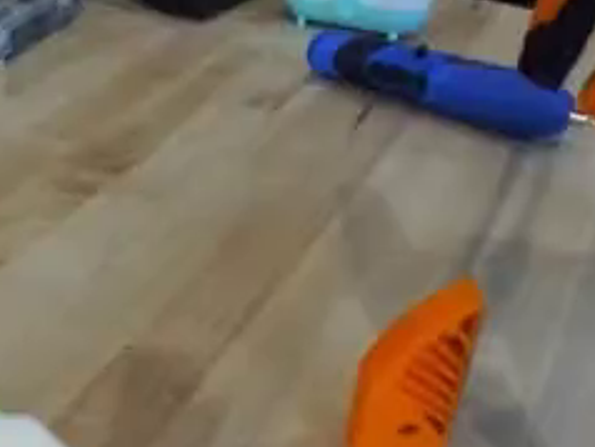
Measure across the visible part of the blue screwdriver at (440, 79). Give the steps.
True span ≈ 20.3 cm
Endpoints: (314, 38), (570, 122)
Span in the image = √((570 - 314)² + (122 - 38)²) = 269 px
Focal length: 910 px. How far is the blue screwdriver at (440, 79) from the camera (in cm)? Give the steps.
Distance = focal length × true span / span in the image = 910 × 20.3 / 269 = 68.7 cm
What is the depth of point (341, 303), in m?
0.487
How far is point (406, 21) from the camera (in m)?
0.790
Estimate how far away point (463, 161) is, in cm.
63.2
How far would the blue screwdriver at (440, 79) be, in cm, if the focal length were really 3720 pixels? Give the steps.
Distance = focal length × true span / span in the image = 3720 × 20.3 / 269 = 280.7 cm
